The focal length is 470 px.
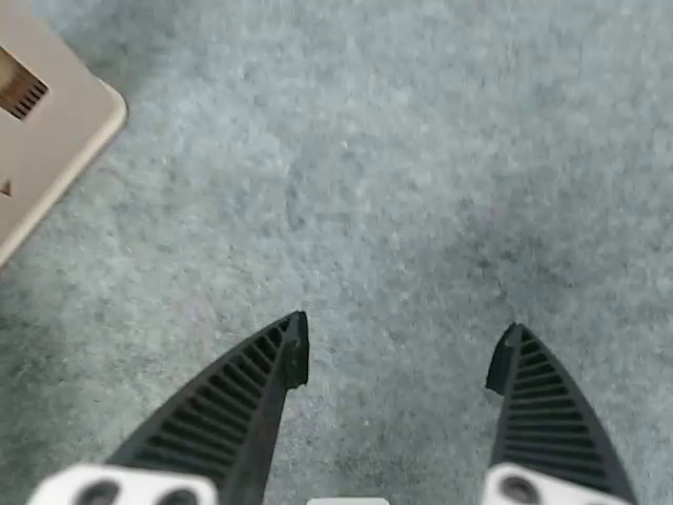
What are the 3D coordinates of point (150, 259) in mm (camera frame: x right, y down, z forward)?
(-116, 3, 282)

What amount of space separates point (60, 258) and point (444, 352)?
233mm

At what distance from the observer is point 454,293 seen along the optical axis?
269 millimetres

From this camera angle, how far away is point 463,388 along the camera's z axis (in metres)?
0.26

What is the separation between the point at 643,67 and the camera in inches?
11.44

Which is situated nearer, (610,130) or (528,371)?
(528,371)

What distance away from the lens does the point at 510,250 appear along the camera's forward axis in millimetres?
272

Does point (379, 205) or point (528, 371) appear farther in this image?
point (379, 205)

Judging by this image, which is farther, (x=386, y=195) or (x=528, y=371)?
(x=386, y=195)

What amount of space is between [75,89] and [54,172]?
5.3 centimetres

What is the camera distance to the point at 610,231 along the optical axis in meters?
0.27

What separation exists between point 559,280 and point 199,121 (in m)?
0.24

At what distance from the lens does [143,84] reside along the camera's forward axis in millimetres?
308

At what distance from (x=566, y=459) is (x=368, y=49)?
10.95 inches

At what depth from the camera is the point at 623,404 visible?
0.828 feet

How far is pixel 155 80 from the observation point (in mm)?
308

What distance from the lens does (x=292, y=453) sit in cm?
25.7

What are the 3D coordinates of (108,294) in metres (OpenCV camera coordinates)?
(-0.139, 0.024, 0.280)

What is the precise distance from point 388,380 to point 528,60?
8.38 inches

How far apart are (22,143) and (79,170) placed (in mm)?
40

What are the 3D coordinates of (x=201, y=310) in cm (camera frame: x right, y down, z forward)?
(-8.4, 3.3, 27.5)
